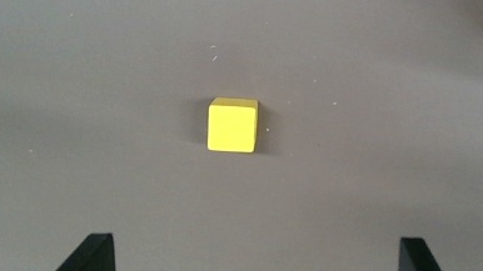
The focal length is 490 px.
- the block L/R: left
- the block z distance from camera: 514 mm
